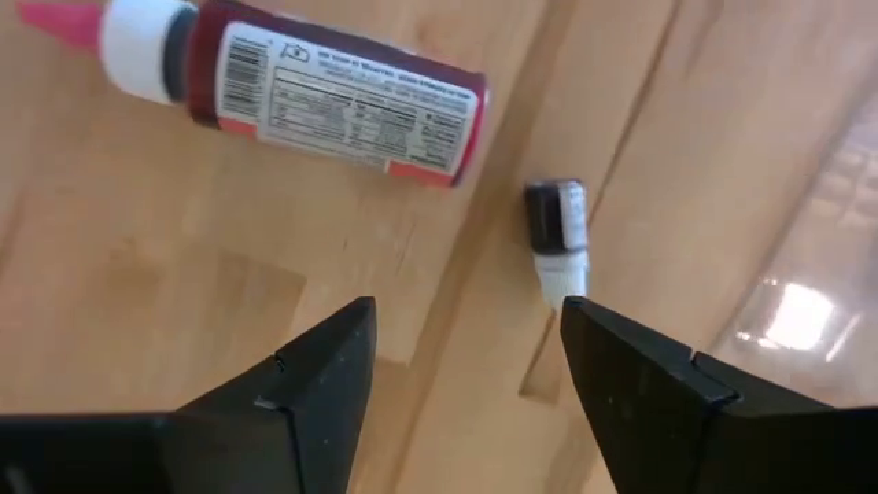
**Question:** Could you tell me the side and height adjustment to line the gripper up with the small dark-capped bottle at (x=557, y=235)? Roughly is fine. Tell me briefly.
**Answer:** About 29 mm right and 8 mm up.

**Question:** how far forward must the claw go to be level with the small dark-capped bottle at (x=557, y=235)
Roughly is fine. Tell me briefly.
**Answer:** 42 mm along the approach axis.

